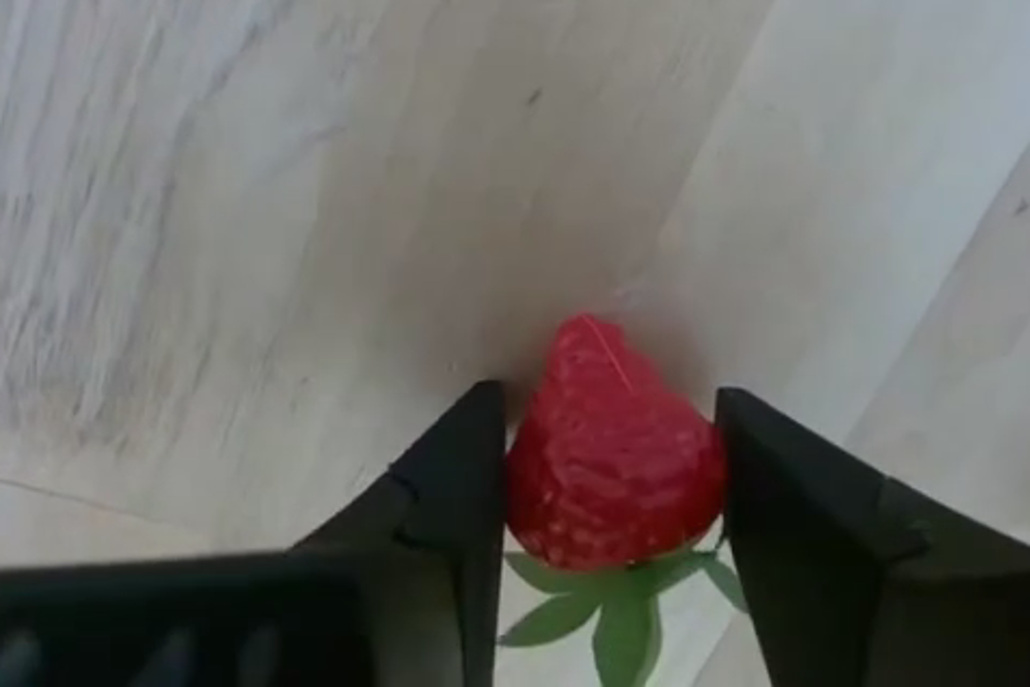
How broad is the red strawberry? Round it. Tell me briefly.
Close to 0.03 meters.
